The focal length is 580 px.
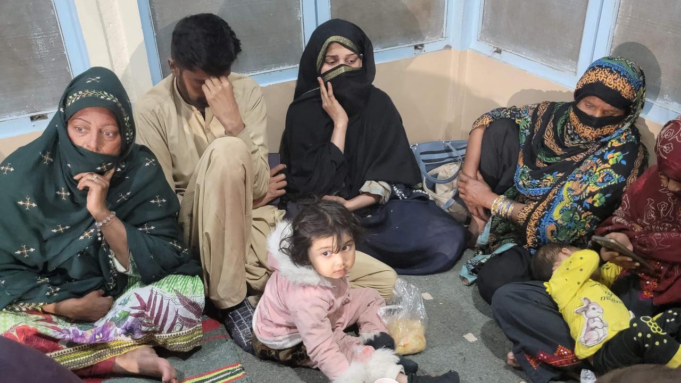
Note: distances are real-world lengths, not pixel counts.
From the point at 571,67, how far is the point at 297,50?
1.37 m

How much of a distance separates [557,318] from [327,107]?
132 centimetres

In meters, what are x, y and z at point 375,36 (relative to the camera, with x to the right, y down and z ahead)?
(0.19, -0.85, 3.17)

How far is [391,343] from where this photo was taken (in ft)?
6.88

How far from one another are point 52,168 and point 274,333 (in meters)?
0.95

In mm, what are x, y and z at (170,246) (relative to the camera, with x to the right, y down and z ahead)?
(-622, 199, 2105)

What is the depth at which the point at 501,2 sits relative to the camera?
3.13 meters

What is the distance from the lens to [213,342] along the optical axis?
2.25 metres

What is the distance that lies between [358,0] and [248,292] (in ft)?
5.35

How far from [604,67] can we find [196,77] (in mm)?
1557

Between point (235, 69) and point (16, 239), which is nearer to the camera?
point (16, 239)

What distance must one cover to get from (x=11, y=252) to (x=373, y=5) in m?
2.11

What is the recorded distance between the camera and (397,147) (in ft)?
9.08

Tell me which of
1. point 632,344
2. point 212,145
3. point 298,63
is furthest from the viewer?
point 298,63

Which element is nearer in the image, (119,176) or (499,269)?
(119,176)

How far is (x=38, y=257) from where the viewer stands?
1.94 metres

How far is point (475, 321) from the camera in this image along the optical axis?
94.0 inches

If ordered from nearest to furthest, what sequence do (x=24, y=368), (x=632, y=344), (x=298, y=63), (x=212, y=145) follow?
(x=24, y=368) → (x=632, y=344) → (x=212, y=145) → (x=298, y=63)

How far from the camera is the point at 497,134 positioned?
2.62 metres

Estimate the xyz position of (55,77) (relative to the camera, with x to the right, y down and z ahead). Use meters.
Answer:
(-1.24, -0.50, 2.50)

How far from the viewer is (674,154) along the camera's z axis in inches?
72.3

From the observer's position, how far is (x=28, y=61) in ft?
7.95
